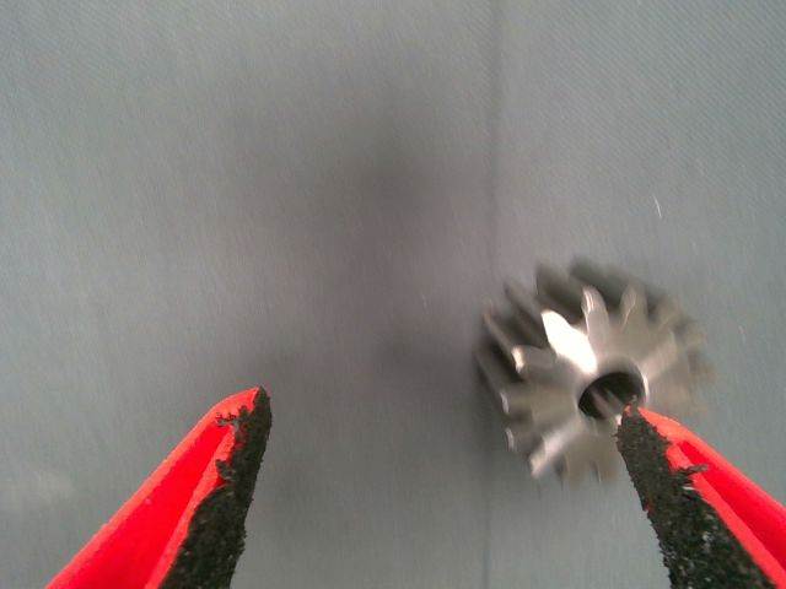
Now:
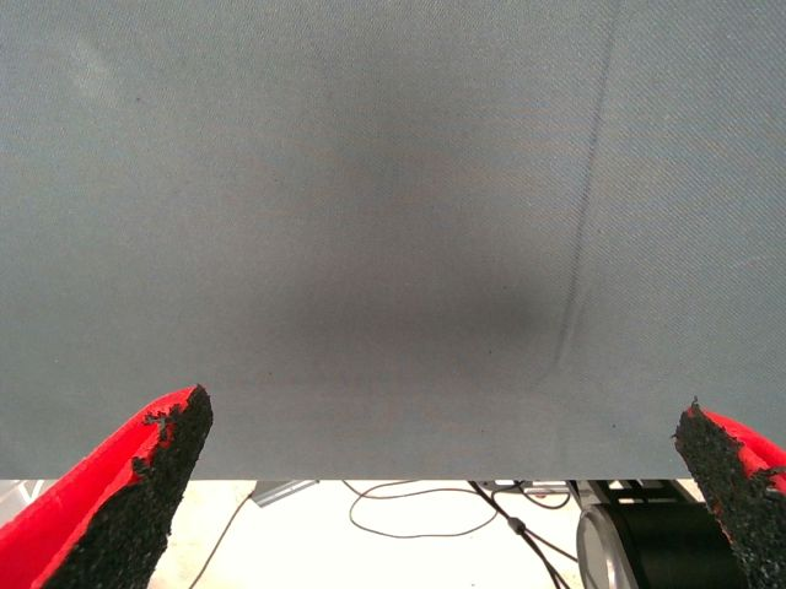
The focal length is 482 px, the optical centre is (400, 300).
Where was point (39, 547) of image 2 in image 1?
on the gripper
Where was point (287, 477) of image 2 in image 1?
out of view
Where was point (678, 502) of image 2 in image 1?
out of view
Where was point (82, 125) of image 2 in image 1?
out of view
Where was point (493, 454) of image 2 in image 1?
out of view
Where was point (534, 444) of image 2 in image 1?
out of view
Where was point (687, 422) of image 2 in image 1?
on the gripper
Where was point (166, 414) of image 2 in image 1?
on the gripper
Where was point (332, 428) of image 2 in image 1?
out of view
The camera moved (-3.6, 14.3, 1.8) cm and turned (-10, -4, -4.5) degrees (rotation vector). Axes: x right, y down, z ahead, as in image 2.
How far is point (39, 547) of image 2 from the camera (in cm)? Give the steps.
Match in image 1: it moves with the camera, so can't triangulate
Depth ≈ 6.0 cm
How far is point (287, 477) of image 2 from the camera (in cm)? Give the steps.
Match in image 1: out of view, so can't triangulate
Depth ≈ 24.4 cm
